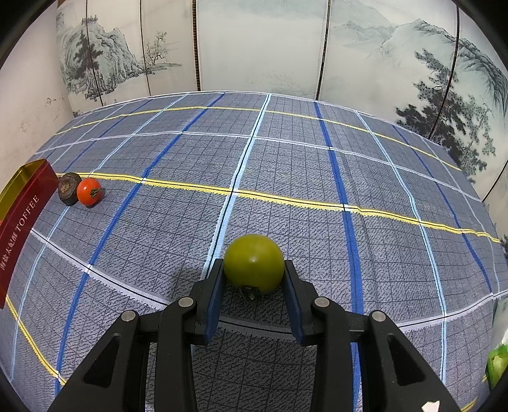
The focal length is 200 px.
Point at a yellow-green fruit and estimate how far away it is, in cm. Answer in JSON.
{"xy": [253, 259], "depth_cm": 9.8}
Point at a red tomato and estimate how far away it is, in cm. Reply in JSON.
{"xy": [89, 188], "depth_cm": 14.9}
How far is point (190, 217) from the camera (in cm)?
15.6
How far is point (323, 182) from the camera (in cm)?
18.8
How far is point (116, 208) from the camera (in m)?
0.16
